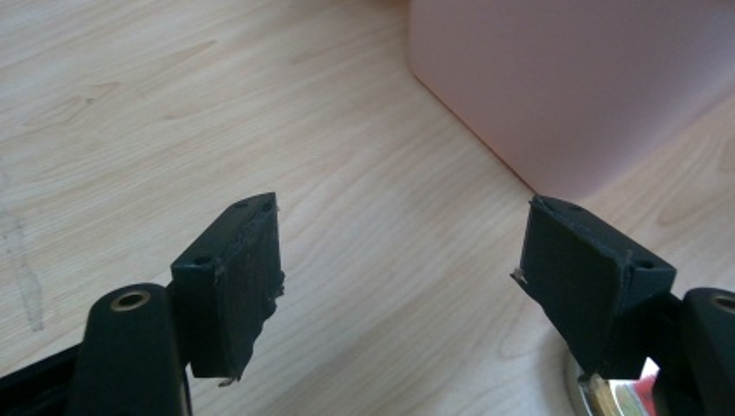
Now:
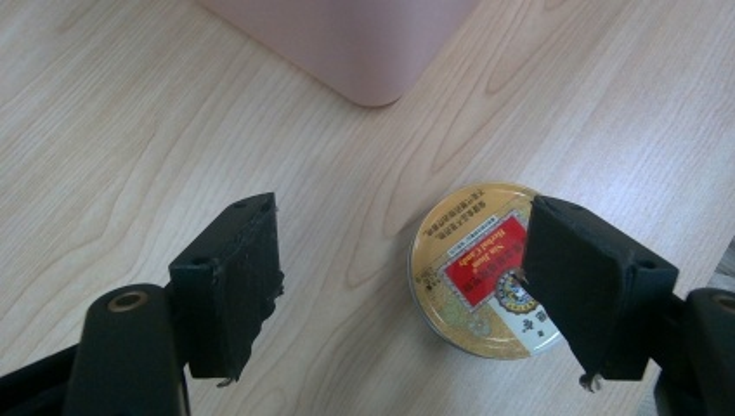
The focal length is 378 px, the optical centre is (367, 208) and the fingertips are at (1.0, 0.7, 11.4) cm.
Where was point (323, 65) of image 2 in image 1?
[518, 149]
